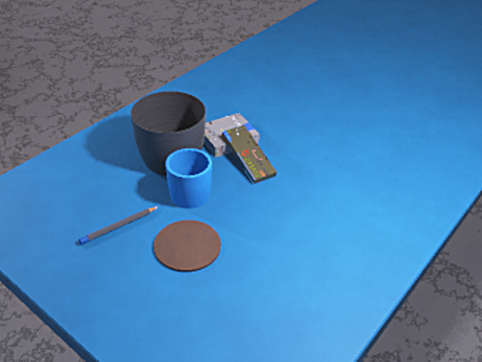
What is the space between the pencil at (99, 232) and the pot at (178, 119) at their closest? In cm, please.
~7.0cm

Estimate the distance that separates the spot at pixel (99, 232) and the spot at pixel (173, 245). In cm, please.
~10.3cm

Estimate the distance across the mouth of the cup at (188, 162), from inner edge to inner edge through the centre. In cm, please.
~5.7cm

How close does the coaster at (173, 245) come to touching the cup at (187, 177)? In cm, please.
~2.6cm

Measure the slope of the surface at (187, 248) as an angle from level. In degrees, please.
~0 deg

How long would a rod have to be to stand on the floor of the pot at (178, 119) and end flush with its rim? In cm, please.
~8.4cm

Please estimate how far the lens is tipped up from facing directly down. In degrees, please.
~49 deg

